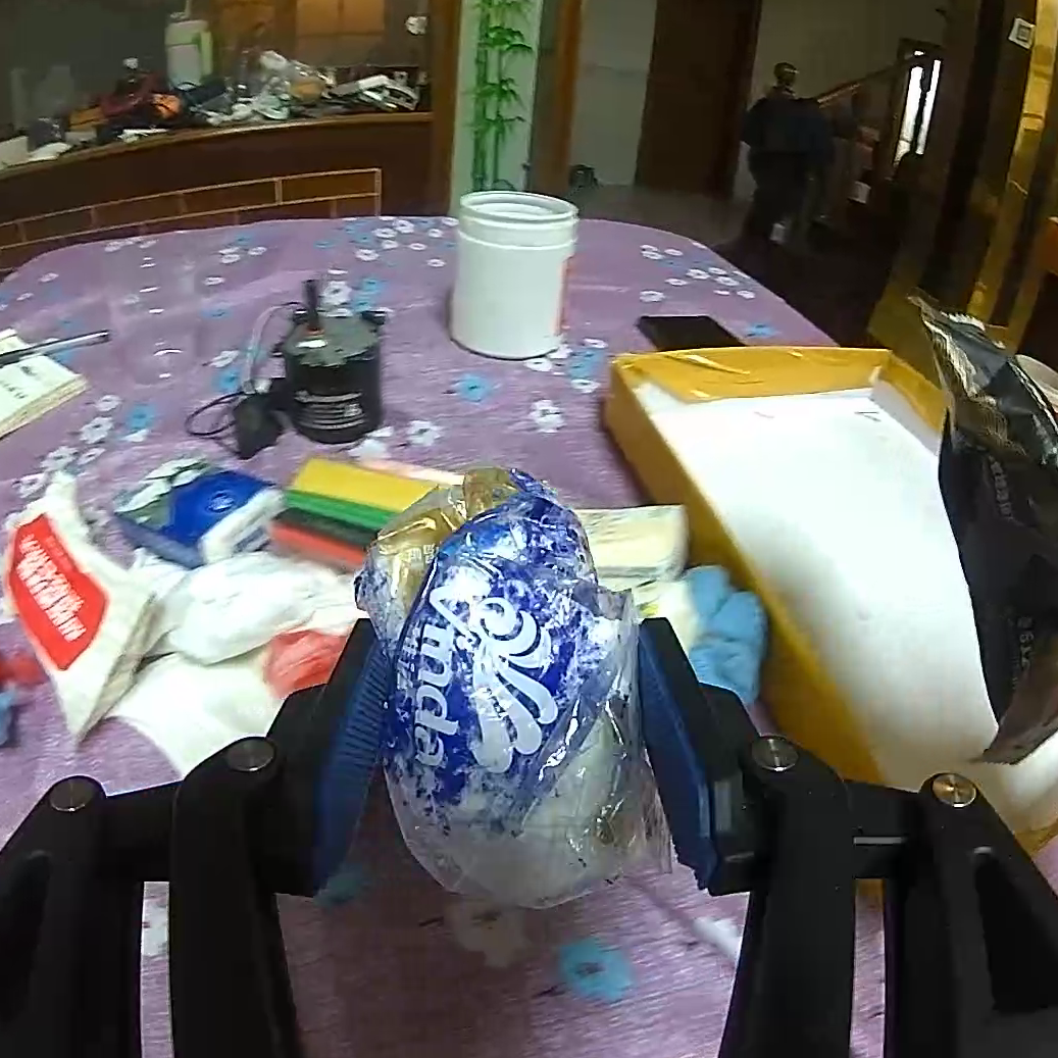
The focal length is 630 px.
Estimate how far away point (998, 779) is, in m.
0.180
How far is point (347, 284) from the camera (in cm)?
52.8
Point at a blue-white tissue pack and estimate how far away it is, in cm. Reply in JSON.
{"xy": [512, 681], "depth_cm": 9.5}
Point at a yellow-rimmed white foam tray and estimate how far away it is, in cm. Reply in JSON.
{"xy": [808, 497], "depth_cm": 32.5}
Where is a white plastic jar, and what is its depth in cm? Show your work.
Pixel: (512, 274)
Endpoints: (454, 269), (566, 281)
Apparent size = sqrt((566 - 454)^2 + (281 - 269)^2) = 113 px
Actual size ≈ 7.8 cm
Distance from the camera = focal length * actual size / apparent size = 630 * 7.8 / 113 = 43.5 cm
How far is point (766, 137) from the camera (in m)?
2.593
